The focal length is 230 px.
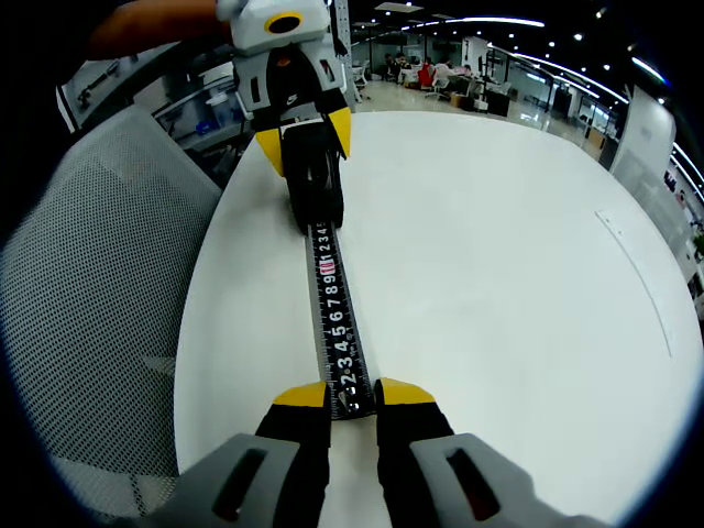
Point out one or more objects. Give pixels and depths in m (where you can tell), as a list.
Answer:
- grey mesh chair (94, 286)
- black tape measure case (314, 179): 0.172 m
- white power strip (647, 283)

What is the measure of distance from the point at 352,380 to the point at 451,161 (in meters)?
0.315

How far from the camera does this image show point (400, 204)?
8.94 inches

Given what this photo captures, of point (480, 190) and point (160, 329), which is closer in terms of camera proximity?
point (160, 329)

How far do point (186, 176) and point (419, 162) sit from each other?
1.048 feet

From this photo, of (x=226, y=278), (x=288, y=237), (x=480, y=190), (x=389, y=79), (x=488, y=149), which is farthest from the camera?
(x=389, y=79)

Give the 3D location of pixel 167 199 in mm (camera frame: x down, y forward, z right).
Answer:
(-86, 198, -223)

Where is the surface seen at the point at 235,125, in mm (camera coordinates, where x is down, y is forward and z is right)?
(-638, 765, -521)

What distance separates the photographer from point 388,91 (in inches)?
150.63

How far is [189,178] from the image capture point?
0.771ft

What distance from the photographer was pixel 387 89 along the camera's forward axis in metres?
4.012

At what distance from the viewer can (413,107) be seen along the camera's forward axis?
2.984m

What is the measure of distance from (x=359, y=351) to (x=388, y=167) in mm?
238

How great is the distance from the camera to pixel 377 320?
152mm

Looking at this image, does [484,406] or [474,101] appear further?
[474,101]

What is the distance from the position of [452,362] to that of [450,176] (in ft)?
0.757

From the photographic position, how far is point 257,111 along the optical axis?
0.499 feet

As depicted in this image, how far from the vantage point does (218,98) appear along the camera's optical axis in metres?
0.671
